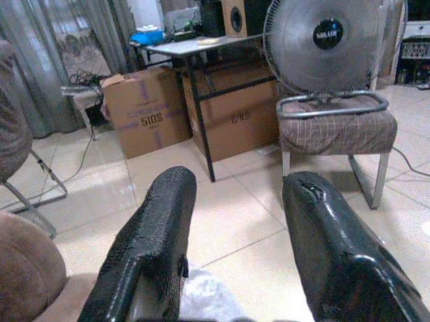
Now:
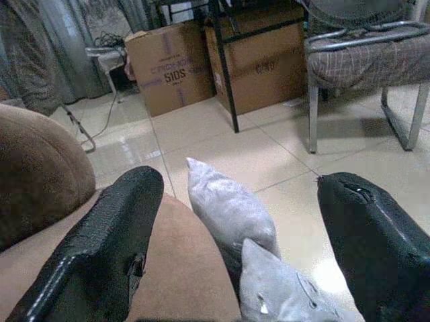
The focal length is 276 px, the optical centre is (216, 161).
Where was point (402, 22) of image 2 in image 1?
[362, 91]
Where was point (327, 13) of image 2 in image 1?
[297, 82]
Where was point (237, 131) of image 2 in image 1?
[213, 180]
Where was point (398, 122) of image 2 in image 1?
[364, 177]
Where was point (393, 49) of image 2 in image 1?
[356, 123]
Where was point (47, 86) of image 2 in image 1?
[16, 140]
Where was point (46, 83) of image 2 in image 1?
[15, 137]
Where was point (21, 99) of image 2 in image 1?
out of view
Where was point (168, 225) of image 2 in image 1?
out of view
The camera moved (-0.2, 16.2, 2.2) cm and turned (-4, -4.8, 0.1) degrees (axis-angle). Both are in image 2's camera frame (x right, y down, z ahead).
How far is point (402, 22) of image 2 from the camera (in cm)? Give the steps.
In image 1: (362, 91)
Lens distortion: small
With the camera's turn undone = (362, 91) rotated by (4, 4.8, -0.1) degrees = (396, 66)
Shift in y = 66 − 22 = 44 px
Pixels from centre = 66 − 161 = -95 px
Depth = (focal length × move down − pixels from centre × move ahead) / shift = (276 × 16.2 − (-95) × 2.2) / 44 = (4471.2 − (-209)) / 44 = 4680.2 / 44 = 106.4 cm
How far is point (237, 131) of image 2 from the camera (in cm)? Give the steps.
In image 1: (213, 180)
Lens distortion: small
With the camera's turn undone = (213, 180) rotated by (4, 4.8, -0.1) degrees = (236, 161)
Shift in y = 161 − 131 = 30 px
Pixels from centre = 161 − 161 = 0 px
Depth = (focal length × move down − pixels from centre × move ahead) / shift = (276 × 16.2 − 0 × 2.2) / 30 = (4471.2 − 0) / 30 = 4471.2 / 30 = 149.0 cm
